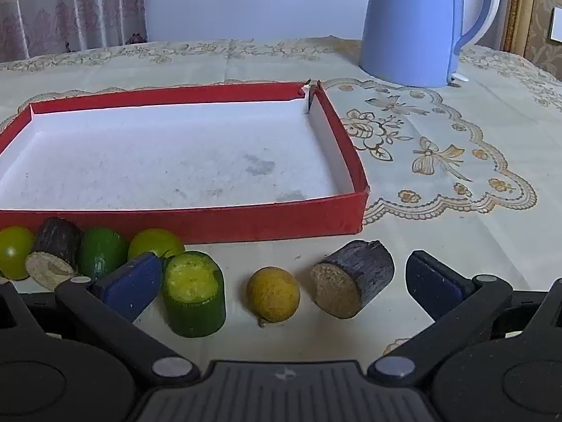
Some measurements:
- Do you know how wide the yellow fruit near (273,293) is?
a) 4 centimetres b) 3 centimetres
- b
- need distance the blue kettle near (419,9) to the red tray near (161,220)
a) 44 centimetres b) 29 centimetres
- a
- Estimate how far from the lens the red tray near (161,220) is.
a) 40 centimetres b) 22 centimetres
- b
